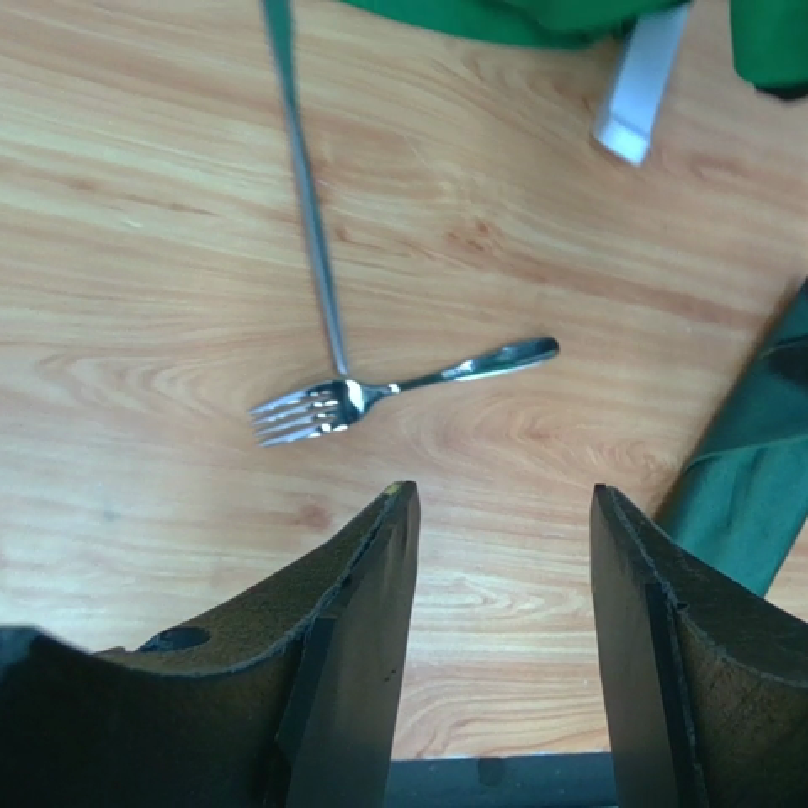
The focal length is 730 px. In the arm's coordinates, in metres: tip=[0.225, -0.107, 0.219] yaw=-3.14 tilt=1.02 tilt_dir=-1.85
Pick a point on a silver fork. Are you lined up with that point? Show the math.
Silver fork: at (312, 413)
Spot straight below the gripper: (316, 482)
Gap right in the picture ≈ -0.004 m
Gap up in the picture ≈ 0.033 m
Picture right, in the arm's axes = (cos(yaw), sin(yaw)) = (cos(-3.14), sin(-3.14)) = (-1.000, -0.002)
Picture up, in the arm's axes = (-sin(yaw), cos(yaw)) = (0.002, -1.000)
Move = gap right × picture right + gap up × picture up = -0.004 × (-1.000, -0.002) + 0.033 × (0.002, -1.000) = (0.004, -0.033) m
Target = tip + move = (0.225, -0.107) + (0.004, -0.033) = (0.229, -0.140) m
Length of the move = √(0.004² + (-0.033)²) = 0.033 m
Lined up (within 0.02 m)? 0.033 ≥ 0.02, so no
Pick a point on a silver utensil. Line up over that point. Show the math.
Silver utensil: at (330, 303)
Spot straight below the gripper: (316, 482)
Gap right in the picture ≈ 0.003 m
Gap up in the picture ≈ 0.087 m
Picture right, in the arm's axes = (cos(yaw), sin(yaw)) = (cos(-3.14), sin(-3.14)) = (-1.000, -0.002)
Picture up, in the arm's axes = (-sin(yaw), cos(yaw)) = (0.002, -1.000)
Move = gap right × picture right + gap up × picture up = 0.003 × (-1.000, -0.002) + 0.087 × (0.002, -1.000) = (-0.003, -0.087) m
Target = tip + move = (0.225, -0.107) + (-0.003, -0.087) = (0.222, -0.194) m
Length of the move = √((-0.003)² + (-0.087)²) = 0.087 m
Lined up before moving (within 0.02 m)? 0.087 ≥ 0.02, so no
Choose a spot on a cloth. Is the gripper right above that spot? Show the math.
Cloth: at (803, 41)
Spot straight below the gripper: (316, 482)
Gap right in the picture ≈ 0.146 m
Gap up in the picture ≈ 0.170 m
Picture right, in the arm's axes = (cos(yaw), sin(yaw)) = (cos(-3.14), sin(-3.14)) = (-1.000, -0.002)
Picture up, in the arm's axes = (-sin(yaw), cos(yaw)) = (0.002, -1.000)
Move = gap right × picture right + gap up × picture up = 0.146 × (-1.000, -0.002) + 0.170 × (0.002, -1.000) = (-0.146, -0.170) m
Target = tip + move = (0.225, -0.107) + (-0.146, -0.170) = (0.079, -0.277) m
Length of the move = √((-0.146)² + (-0.170)²) = 0.224 m
Lined up (within 0.02 m)? 0.224 ≥ 0.02, so no
